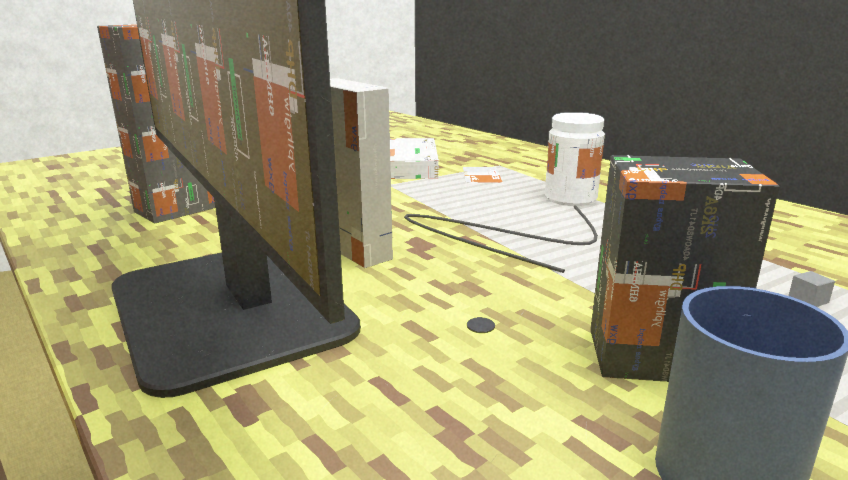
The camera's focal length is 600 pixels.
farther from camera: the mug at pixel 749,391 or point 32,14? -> point 32,14
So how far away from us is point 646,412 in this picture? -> 394 mm
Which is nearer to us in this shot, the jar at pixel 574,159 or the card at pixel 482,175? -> the jar
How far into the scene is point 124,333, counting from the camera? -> 474 mm
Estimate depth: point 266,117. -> 305 mm
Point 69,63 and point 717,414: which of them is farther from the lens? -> point 69,63
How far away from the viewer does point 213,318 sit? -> 492 mm
